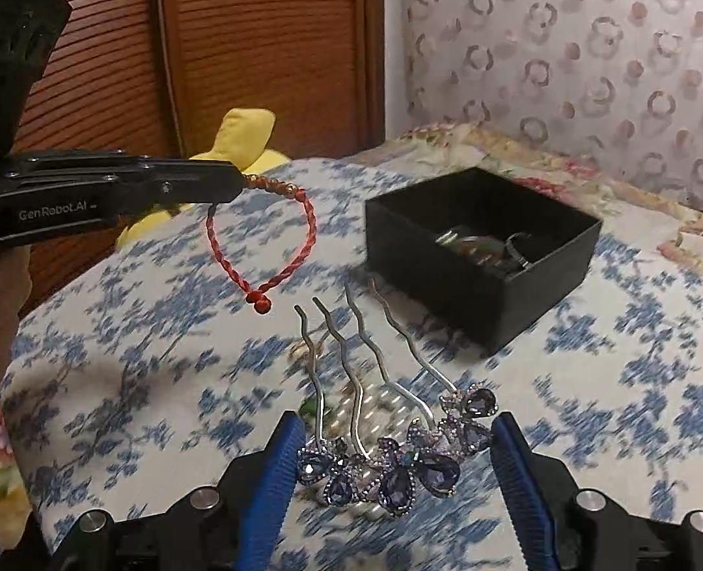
Comparing how far the surface at x=81, y=201 and the box at x=542, y=299 are from the camera, the nearer is the surface at x=81, y=201.
In this photo, of the surface at x=419, y=398 and the surface at x=564, y=208, the more distant one is the surface at x=564, y=208.
Along the camera's viewing axis, the surface at x=144, y=222 is 61.0 centimetres out.
A string stretched from the surface at x=564, y=208 to the surface at x=81, y=201 would measure 30.3 centimetres.
From the viewpoint of this photo, the surface at x=659, y=425 is 17.1 centimetres away.
